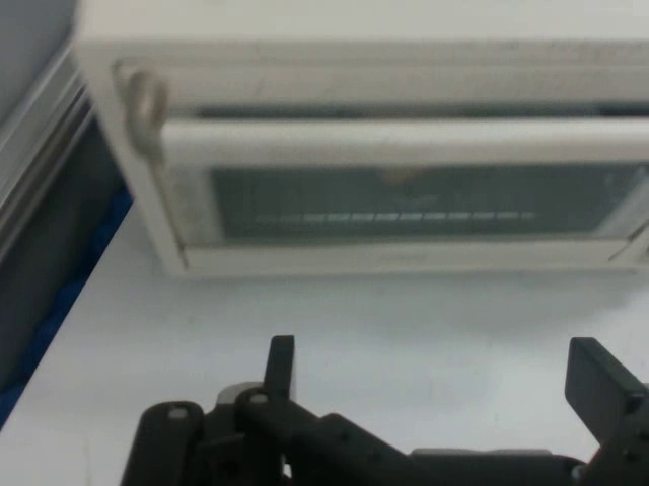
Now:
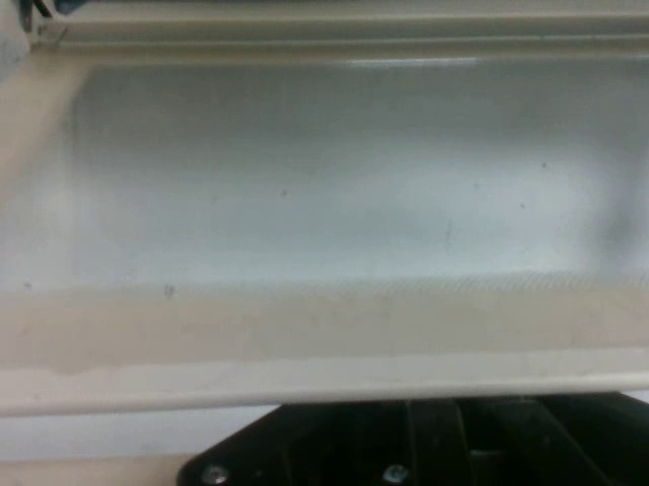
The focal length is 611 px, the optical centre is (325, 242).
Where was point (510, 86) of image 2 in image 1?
[470, 286]
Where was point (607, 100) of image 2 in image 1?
[532, 296]
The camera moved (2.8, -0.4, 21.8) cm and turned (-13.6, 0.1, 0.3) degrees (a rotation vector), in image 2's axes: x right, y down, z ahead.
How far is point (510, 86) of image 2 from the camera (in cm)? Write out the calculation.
In image 1: (470, 286)
Lens distortion: small
Corrected for the turn = (470, 286) rotated by (13.6, -0.1, -0.3) degrees = (470, 139)
Shift in y = 139 − 86 = 53 px
Pixels from centre = 139 − 242 = -103 px
Depth = (focal length × move down − pixels from centre × move ahead) / shift = (611 × (-0.4) − (-103) × 21.8) / 53 = (-244.4 − (-2245.4)) / 53 = 2001 / 53 = 37.8 cm
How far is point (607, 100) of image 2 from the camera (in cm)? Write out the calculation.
In image 1: (532, 296)
Lens distortion: small
Corrected for the turn = (532, 296) rotated by (13.6, -0.1, -0.3) degrees = (532, 149)
Shift in x = 532 − 607 = -75 px
Pixels from centre = 532 − 325 = 207 px
Depth = (focal length × move right − pixels from centre × move ahead) / shift = (611 × 2.8 − 207 × 21.8) / (-75) = (1710.8 − 4512.6) / (-75) = -2801.8 / (-75) = 37.4 cm
